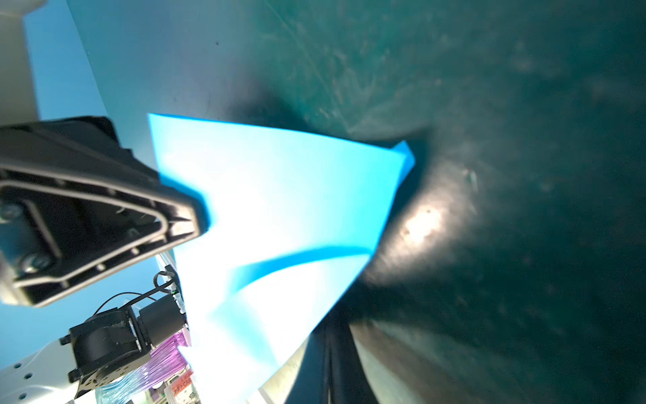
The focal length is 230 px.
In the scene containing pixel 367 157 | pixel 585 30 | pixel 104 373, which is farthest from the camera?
pixel 104 373

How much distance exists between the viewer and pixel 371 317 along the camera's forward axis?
8.0 cm

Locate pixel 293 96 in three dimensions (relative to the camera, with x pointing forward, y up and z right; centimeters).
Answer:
(7.5, 2.8, -1.0)

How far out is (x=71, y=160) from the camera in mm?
72

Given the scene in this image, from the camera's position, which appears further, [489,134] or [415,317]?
[415,317]

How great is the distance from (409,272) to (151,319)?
0.456 m

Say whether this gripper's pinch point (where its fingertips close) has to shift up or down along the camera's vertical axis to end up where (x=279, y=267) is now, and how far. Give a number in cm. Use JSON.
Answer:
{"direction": "up", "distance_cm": 2.3}

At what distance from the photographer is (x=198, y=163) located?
84mm

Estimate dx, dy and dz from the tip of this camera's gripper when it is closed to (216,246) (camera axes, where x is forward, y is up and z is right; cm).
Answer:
(0.1, 2.7, -4.5)

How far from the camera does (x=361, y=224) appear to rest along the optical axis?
65 mm

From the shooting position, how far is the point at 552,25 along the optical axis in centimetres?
3.4

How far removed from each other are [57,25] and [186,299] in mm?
617

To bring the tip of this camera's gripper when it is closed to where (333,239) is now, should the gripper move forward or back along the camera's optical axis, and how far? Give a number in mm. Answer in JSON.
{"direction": "back", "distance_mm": 23}

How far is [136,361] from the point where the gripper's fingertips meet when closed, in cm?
41.9

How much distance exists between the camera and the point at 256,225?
8.3cm

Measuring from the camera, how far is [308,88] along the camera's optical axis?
0.070 meters

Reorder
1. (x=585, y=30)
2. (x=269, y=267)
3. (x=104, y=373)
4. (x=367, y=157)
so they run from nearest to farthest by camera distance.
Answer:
(x=585, y=30)
(x=367, y=157)
(x=269, y=267)
(x=104, y=373)

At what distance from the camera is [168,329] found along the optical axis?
369 mm

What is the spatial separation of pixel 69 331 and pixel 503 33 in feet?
1.682

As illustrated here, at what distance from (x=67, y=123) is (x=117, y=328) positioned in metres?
0.404

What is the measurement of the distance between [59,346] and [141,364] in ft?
0.336

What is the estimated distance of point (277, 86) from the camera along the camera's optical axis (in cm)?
7.9

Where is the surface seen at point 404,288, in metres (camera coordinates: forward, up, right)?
(0.067, -0.028, 0.024)

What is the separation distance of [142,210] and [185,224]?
0.015m

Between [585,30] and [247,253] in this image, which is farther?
[247,253]

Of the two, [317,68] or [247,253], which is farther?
[247,253]

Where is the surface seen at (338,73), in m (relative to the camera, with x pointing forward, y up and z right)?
(0.062, 0.029, 0.004)
